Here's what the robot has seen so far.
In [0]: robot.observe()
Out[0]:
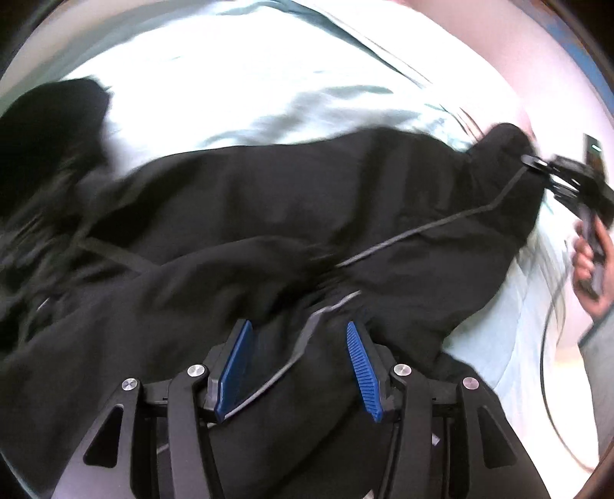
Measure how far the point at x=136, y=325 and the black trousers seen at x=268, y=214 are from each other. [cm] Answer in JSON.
{"value_cm": 11.2}

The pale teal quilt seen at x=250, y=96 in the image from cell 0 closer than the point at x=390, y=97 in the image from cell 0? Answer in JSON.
{"value": true}

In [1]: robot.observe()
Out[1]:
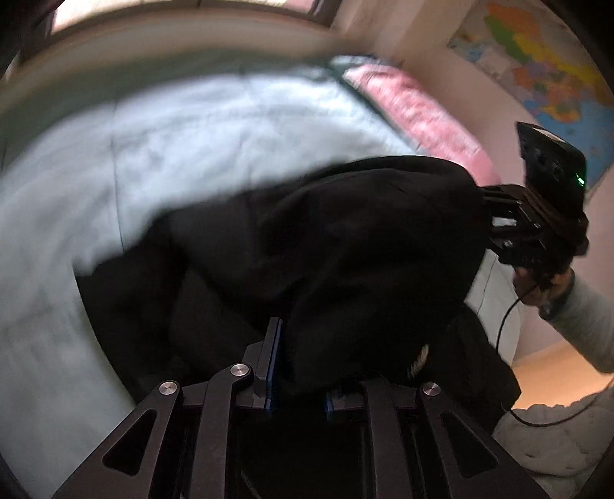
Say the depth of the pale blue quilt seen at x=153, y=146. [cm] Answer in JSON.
{"value_cm": 30.6}

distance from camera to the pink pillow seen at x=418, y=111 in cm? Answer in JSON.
{"value_cm": 63.1}

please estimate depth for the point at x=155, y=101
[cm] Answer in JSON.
{"value_cm": 37.0}

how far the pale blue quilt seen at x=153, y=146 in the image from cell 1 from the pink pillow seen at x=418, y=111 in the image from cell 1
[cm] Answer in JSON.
{"value_cm": 79.1}

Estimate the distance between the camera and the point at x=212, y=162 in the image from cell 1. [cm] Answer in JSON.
{"value_cm": 33.0}

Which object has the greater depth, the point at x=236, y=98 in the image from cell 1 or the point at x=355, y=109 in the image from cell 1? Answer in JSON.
{"value": "point at x=355, y=109 in the image from cell 1"}

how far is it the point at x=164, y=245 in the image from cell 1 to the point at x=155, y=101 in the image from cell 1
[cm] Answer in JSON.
{"value_cm": 41.9}

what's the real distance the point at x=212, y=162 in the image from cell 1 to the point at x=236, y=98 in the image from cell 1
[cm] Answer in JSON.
{"value_cm": 26.2}

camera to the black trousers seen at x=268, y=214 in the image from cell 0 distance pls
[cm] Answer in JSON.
{"value_cm": 15.7}

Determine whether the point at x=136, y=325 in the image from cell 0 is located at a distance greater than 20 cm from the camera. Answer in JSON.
{"value": false}

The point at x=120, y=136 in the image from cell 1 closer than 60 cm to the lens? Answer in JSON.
{"value": true}

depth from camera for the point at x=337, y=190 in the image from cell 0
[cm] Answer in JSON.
{"value_cm": 16.7}

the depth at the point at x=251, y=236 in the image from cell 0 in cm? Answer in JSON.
{"value_cm": 15.1}

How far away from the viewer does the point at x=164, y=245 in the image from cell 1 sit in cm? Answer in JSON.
{"value_cm": 22.5}

